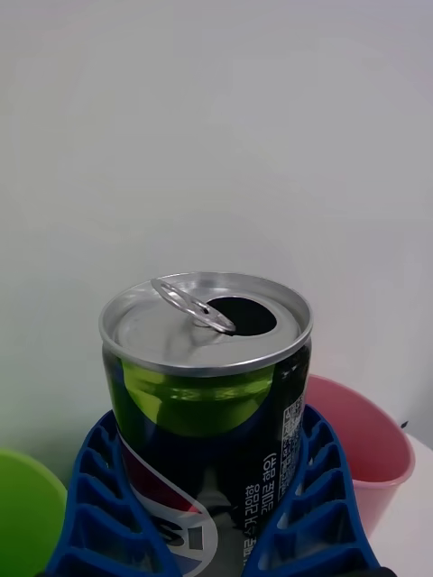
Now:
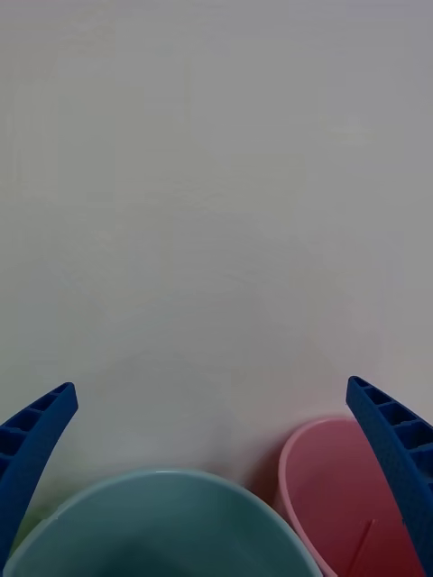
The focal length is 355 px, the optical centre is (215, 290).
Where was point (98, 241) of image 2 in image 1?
[149, 230]
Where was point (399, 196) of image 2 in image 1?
[335, 211]
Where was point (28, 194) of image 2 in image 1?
[111, 196]
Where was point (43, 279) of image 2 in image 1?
[111, 255]
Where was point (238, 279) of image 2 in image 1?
[232, 263]
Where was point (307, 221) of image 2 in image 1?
[278, 225]
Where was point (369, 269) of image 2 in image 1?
[314, 261]
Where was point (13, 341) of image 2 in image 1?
[84, 299]
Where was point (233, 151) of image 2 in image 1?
[238, 176]
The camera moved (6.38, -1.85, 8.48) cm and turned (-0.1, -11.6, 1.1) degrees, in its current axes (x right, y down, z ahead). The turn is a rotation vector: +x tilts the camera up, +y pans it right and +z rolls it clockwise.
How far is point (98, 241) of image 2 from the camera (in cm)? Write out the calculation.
Match in image 1: (149, 230)
Lens distortion: small
Corrected for the turn = (149, 230) rotated by (0.1, 11.6, -1.1) degrees = (220, 231)
Shift in x = 220 - 98 = 122 px
Pixels from centre = 220 - 215 = 5 px
Depth = (focal length * move right - pixels from centre * move ahead) / shift = (355 * 6.38 - 5 * 8.48) / 122 = (2264.9 - 42.4) / 122 = 2222.5 / 122 = 18.2 cm
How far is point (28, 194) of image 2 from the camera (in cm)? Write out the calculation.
Match in image 1: (111, 196)
Lens distortion: small
Corrected for the turn = (111, 196) rotated by (0.1, 11.6, -1.1) degrees = (184, 200)
Shift in x = 184 - 28 = 156 px
Pixels from centre = 184 - 215 = -31 px
Depth = (focal length * move right - pixels from centre * move ahead) / shift = (355 * 6.38 - (-31) * 8.48) / 156 = (2264.9 - (-262.88)) / 156 = 2527.78 / 156 = 16.2 cm
